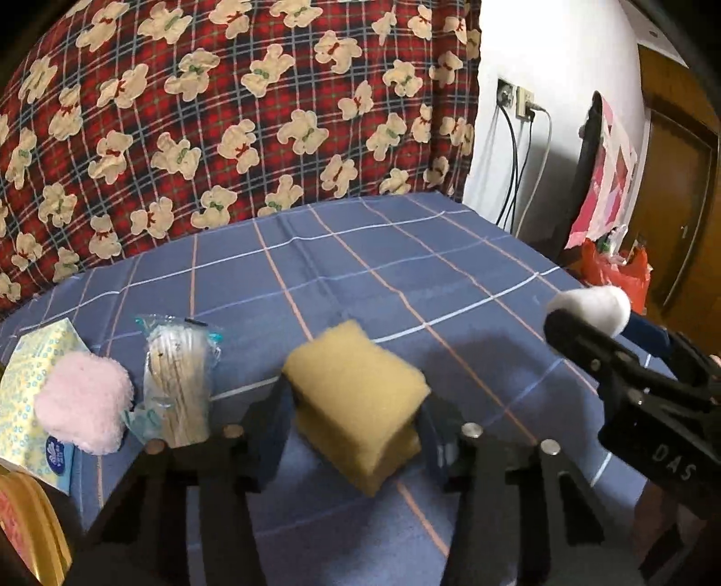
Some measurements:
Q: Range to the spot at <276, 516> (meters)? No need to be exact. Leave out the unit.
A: 0.10
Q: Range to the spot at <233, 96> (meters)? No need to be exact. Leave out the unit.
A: 0.26
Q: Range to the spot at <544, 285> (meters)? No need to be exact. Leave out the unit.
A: 0.26
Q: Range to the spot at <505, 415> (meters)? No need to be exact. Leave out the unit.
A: 0.15
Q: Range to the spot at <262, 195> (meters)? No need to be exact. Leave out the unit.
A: 0.37
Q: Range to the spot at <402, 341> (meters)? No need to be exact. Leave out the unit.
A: 0.20
